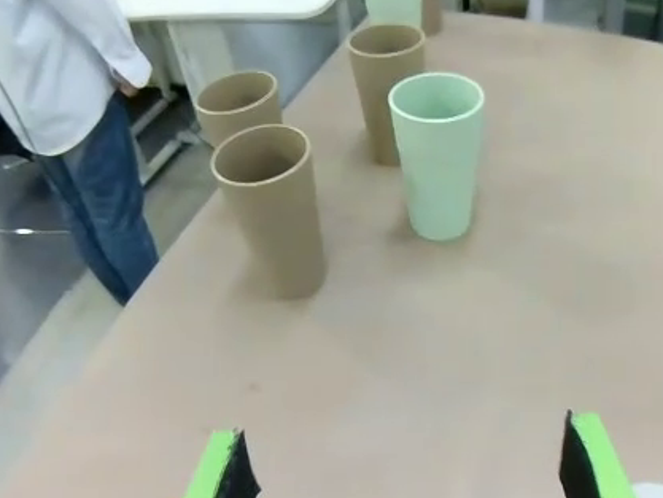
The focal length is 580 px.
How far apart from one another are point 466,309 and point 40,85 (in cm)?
90.5

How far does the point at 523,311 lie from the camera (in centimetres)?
53.5

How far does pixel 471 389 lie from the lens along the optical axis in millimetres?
485

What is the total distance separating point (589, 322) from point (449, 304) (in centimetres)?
13.9

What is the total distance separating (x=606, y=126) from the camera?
726 millimetres

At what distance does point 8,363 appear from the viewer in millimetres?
1728

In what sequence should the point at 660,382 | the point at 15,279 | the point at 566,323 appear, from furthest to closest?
the point at 15,279 > the point at 566,323 > the point at 660,382

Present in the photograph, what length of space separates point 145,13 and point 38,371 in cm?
115.5

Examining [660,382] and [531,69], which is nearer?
[660,382]

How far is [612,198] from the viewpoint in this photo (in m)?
0.624

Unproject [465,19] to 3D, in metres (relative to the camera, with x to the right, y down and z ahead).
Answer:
(0.249, -0.433, 1.011)

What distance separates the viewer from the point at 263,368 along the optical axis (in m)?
0.532

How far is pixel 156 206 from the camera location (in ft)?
7.306

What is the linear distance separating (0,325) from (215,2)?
54.64 inches

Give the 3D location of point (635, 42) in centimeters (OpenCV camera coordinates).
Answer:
(54.5, -37.7, 89.7)

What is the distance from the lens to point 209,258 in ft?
2.129

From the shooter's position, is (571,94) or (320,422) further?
(571,94)

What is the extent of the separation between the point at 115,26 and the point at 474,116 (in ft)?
2.415

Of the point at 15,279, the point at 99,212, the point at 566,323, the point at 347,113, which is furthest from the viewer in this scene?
the point at 15,279

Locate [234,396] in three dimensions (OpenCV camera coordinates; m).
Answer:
(-0.090, 0.135, 0.514)

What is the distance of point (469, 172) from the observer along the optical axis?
21.83 inches

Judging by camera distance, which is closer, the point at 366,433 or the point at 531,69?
the point at 366,433

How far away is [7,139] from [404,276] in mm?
2033
